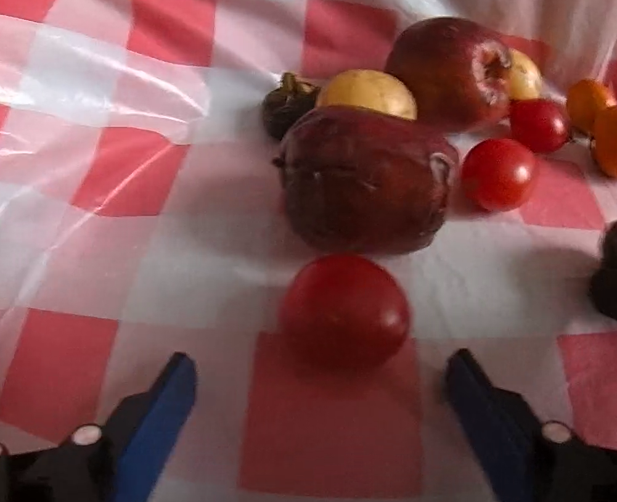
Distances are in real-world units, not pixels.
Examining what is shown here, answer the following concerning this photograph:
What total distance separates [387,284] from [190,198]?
0.354ft

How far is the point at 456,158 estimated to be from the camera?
118 millimetres

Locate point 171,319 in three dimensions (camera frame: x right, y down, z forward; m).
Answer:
(-0.051, 0.025, 0.134)

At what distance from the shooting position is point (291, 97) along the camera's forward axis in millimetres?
184

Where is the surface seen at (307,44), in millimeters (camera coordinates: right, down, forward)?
(-1, -127, 210)

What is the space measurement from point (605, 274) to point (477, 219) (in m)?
0.063

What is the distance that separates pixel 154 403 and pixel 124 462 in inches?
0.81

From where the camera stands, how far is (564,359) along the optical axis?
0.370ft

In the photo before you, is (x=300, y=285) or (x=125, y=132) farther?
(x=125, y=132)

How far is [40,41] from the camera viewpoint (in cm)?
14.3

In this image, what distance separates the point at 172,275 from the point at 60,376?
0.209 feet

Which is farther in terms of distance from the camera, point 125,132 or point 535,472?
point 125,132

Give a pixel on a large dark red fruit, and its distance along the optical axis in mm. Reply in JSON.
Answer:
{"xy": [363, 179], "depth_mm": 111}

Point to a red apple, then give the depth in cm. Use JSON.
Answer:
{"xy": [454, 73], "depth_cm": 15.1}

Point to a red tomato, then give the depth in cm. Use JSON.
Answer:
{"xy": [344, 311], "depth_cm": 10.1}

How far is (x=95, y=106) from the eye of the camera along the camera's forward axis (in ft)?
0.552

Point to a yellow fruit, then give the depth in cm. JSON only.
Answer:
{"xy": [367, 94], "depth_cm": 14.8}

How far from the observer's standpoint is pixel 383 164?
110mm

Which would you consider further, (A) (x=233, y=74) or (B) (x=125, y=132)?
(A) (x=233, y=74)

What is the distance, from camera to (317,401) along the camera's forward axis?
0.372 ft

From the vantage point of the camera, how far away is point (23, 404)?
0.368 feet
